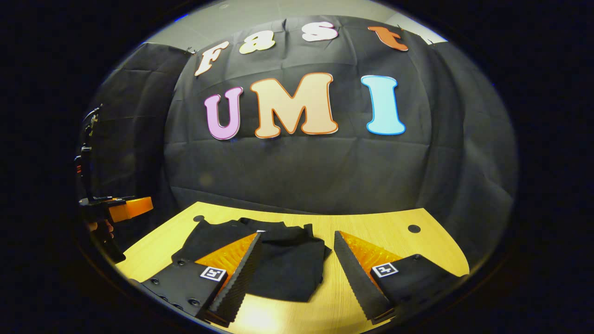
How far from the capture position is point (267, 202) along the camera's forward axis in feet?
2.39

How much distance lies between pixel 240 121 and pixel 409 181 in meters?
0.82

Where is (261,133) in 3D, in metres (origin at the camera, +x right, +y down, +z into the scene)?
(-0.142, -0.238, 0.632)

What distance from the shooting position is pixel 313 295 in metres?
0.23

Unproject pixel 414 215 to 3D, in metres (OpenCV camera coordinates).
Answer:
(0.469, 0.153, 0.450)

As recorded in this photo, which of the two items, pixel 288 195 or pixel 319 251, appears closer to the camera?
pixel 319 251

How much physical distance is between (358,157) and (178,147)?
1013 millimetres

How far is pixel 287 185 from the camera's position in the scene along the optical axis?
0.68 metres

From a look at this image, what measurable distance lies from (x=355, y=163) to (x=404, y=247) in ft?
1.32

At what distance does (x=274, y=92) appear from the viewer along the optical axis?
557 millimetres

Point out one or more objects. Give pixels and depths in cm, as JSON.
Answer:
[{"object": "black garment", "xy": [283, 265], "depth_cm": 29.1}]

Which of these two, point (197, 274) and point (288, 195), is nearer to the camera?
point (197, 274)

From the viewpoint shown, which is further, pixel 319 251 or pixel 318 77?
pixel 318 77

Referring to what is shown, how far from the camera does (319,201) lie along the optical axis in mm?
666

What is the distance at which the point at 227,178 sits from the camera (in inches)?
29.01

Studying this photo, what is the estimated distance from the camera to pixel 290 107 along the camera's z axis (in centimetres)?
56.7

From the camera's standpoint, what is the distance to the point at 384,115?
18.96 inches
